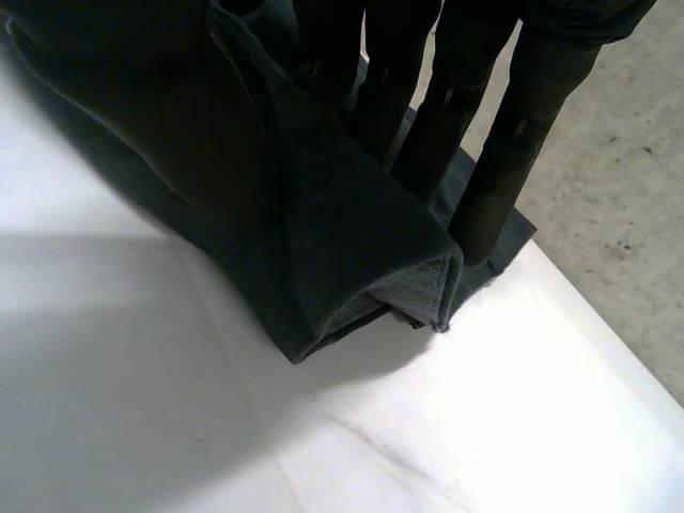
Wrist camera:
| the surface at (x=464, y=414) depth from viewpoint | 17.7 centimeters |
| depth at the surface at (x=92, y=479) | 8.5 centimeters |
| the surface at (x=538, y=336) distance from viewpoint | 31.3 centimeters |
| the surface at (x=544, y=241) range from camera | 57.2 centimeters |
